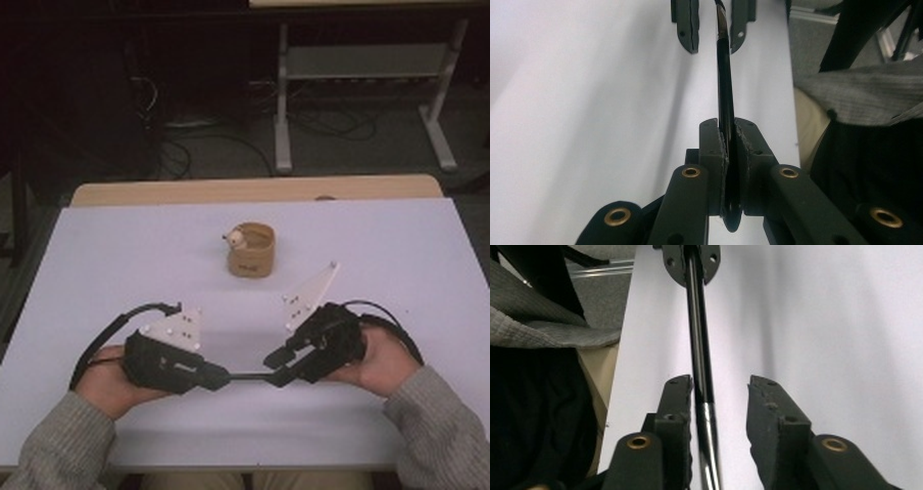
Which has the larger distance to the camera, the point at column 854, row 292 or the point at column 616, row 341?
Answer: That would be the point at column 616, row 341.
Is the point at column 685, row 367 or the point at column 621, row 266 the nearer one?
Answer: The point at column 685, row 367 is closer.
Is the point at column 827, row 422 set back farther from the camera than the point at column 577, row 336? Return a boolean.
Answer: false
How far back from the lens is the point at column 639, row 442? Give it in millimetres.
Answer: The point at column 639, row 442 sits about 69 mm away.
What distance separates the point at column 827, row 422 from the point at column 685, row 367? Give it in millimetres.
Answer: approx 107 mm
I'm wondering how far the point at column 639, row 442 is from the point at column 621, row 266. Give it in millimetres.
Answer: Just about 1431 mm.
Any idea how far the point at column 616, row 341 is from the point at column 577, row 336? Give it in millimetres.
Answer: Roughly 48 mm.
